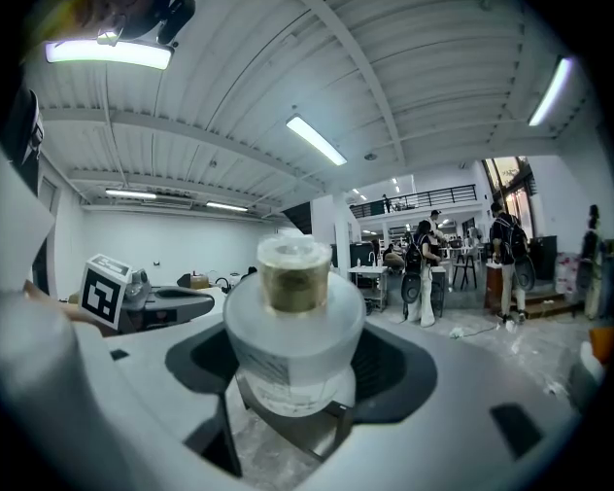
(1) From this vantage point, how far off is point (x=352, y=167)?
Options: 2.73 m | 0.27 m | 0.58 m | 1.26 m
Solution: 2.73 m
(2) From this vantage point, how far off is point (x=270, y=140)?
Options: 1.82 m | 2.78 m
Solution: 1.82 m
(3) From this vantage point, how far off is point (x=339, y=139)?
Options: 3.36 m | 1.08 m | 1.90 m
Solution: 1.90 m
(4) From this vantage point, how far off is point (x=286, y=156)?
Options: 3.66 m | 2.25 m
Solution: 2.25 m
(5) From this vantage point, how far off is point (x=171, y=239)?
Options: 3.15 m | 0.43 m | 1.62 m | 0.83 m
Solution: 3.15 m
